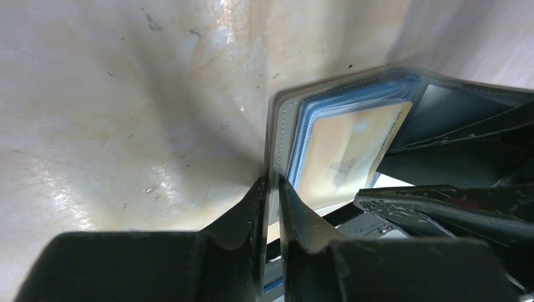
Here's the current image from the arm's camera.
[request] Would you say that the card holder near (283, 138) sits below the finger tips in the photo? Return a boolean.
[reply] False
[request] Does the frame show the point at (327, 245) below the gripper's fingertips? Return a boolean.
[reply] True
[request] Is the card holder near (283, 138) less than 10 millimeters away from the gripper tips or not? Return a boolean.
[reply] False
